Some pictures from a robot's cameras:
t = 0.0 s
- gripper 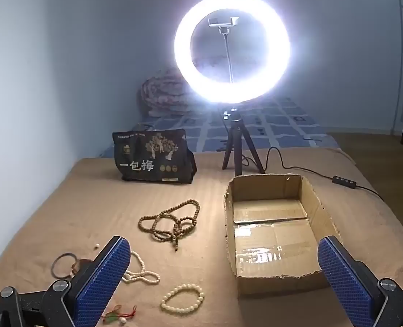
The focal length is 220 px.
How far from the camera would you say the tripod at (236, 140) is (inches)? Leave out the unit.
21.3
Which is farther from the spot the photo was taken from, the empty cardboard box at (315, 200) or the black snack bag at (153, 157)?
black snack bag
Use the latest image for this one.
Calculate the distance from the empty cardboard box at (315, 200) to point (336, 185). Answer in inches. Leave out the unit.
7.0
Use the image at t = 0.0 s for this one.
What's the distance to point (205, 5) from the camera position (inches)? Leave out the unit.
16.1
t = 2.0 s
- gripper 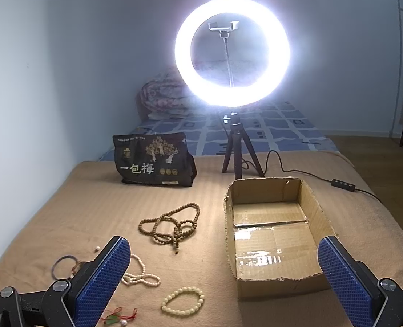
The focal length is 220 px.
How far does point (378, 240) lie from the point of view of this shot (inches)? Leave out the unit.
13.0
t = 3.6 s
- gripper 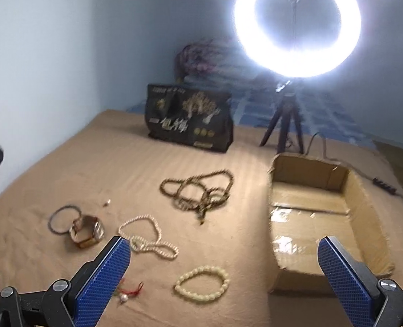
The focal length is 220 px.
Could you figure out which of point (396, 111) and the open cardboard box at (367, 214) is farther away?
point (396, 111)
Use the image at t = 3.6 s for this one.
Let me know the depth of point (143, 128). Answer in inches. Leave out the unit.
26.3
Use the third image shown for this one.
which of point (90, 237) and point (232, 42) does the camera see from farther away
point (232, 42)
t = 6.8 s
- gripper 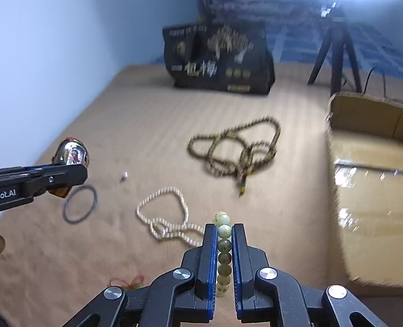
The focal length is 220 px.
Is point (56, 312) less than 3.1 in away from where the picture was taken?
no
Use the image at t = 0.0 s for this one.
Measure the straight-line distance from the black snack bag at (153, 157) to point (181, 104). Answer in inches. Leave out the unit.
30.2
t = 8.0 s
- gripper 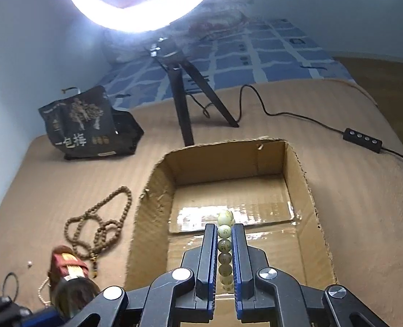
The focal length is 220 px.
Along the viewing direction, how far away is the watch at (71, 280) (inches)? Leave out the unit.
3.9
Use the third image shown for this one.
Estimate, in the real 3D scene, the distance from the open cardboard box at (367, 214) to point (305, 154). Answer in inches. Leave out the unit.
11.2
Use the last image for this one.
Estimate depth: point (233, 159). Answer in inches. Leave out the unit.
11.3
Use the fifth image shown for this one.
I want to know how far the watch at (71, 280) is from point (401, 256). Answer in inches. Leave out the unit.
12.4
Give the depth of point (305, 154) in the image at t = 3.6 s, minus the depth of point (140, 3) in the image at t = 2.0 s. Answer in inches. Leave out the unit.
-26.1
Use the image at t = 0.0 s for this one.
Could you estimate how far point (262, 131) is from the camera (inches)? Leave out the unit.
37.7
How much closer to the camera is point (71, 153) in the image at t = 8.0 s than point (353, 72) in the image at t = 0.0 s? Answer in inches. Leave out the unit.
38.8
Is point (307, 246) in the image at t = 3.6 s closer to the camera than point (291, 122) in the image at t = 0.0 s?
yes
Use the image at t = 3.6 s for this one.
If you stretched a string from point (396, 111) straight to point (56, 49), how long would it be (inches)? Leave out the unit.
87.4
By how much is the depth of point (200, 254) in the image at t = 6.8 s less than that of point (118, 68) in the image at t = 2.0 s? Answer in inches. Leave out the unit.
38.6
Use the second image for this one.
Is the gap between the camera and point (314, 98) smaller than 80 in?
yes
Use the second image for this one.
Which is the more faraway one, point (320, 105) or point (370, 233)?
point (320, 105)
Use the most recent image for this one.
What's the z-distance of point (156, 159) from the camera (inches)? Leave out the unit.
15.6
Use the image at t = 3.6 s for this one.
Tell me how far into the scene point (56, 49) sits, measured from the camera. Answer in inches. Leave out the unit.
18.7
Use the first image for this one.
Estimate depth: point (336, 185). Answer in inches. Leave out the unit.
19.9
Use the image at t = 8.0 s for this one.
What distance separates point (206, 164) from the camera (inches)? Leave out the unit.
11.7
